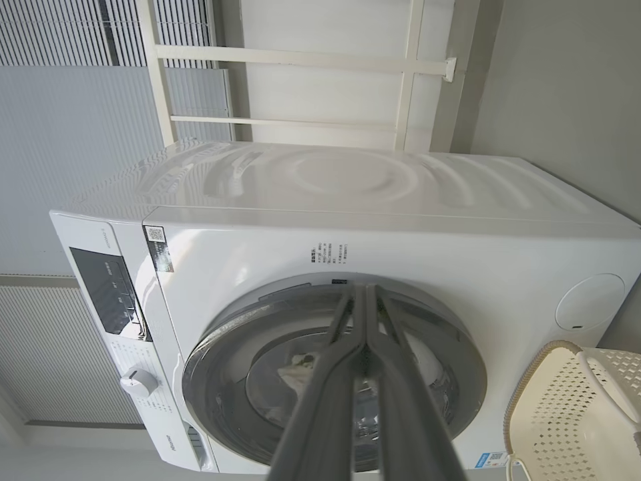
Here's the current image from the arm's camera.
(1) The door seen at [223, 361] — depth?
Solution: 47.6 cm
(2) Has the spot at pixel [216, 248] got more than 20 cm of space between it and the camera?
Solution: yes
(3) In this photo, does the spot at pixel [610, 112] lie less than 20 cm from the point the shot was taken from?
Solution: no
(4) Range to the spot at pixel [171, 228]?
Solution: 39.5 cm
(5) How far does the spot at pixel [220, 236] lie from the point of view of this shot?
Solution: 39.9 cm
